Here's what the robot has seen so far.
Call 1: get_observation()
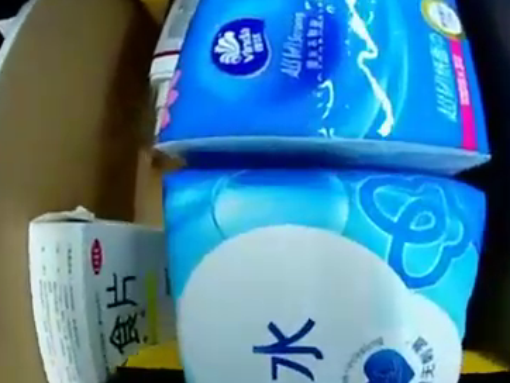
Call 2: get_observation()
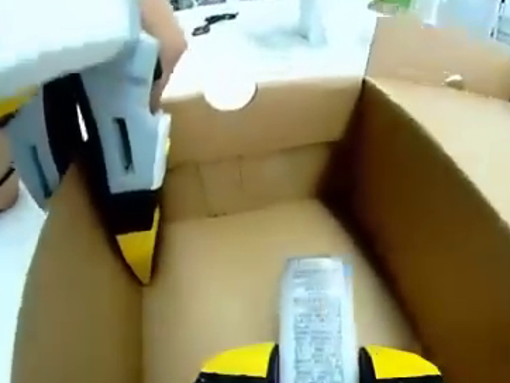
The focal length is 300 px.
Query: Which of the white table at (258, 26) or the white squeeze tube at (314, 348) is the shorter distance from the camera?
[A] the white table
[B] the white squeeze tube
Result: [B] the white squeeze tube
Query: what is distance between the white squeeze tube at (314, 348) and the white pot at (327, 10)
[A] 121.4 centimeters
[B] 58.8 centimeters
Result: [B] 58.8 centimeters
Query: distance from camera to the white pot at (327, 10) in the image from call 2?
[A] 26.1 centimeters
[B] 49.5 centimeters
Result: [B] 49.5 centimeters
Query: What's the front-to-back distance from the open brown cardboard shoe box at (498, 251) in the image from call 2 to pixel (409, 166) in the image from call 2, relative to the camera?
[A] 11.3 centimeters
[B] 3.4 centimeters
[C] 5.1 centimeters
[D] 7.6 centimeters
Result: [C] 5.1 centimeters
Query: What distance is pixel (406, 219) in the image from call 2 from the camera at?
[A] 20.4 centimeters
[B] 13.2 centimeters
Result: [B] 13.2 centimeters
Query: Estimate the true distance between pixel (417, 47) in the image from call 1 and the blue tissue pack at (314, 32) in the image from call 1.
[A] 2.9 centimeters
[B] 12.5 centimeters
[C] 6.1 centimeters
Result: [A] 2.9 centimeters
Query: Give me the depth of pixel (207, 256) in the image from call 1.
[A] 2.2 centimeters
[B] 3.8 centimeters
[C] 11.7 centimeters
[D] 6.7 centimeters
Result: [D] 6.7 centimeters
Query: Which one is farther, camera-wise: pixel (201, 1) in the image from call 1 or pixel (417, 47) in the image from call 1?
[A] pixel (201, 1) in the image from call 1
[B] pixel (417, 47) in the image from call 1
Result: [A] pixel (201, 1) in the image from call 1
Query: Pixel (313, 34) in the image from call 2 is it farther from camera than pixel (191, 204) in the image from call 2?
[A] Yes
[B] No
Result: [A] Yes
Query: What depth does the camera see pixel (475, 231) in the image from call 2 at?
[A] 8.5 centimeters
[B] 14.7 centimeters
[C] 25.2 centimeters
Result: [A] 8.5 centimeters
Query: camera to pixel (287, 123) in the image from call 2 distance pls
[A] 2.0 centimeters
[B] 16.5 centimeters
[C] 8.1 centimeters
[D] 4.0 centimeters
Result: [B] 16.5 centimeters
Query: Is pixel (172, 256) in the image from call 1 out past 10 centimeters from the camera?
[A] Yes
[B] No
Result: [B] No
